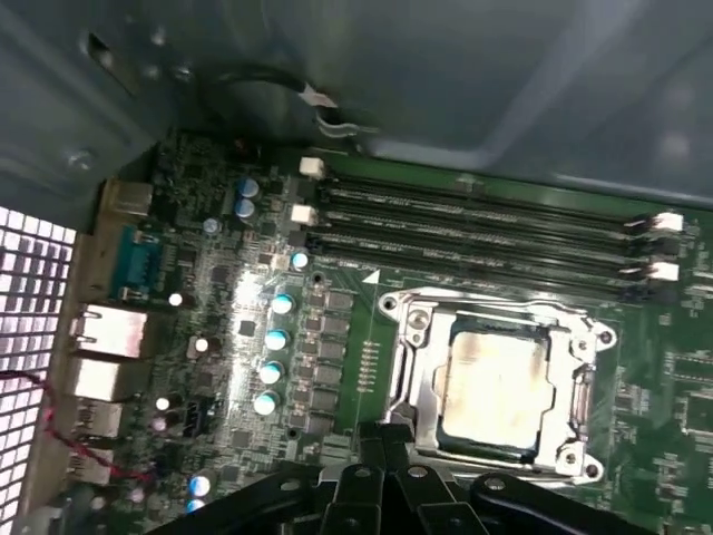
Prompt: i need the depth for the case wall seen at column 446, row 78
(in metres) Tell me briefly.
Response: Depth: 0.139 meters.

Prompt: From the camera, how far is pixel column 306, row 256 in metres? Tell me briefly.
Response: 0.194 meters or so.

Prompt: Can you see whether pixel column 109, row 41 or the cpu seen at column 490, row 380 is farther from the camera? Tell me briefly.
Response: The cpu seen at column 490, row 380 is deeper.

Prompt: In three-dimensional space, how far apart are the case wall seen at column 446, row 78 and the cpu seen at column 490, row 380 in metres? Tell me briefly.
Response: They're about 0.118 meters apart.

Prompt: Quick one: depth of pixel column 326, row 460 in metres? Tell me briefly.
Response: About 0.188 meters from the camera.

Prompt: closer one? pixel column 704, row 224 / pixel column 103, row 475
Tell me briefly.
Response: Pixel column 103, row 475 is closer to the camera.

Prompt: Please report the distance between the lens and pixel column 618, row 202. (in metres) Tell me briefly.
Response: Approximately 0.196 meters.

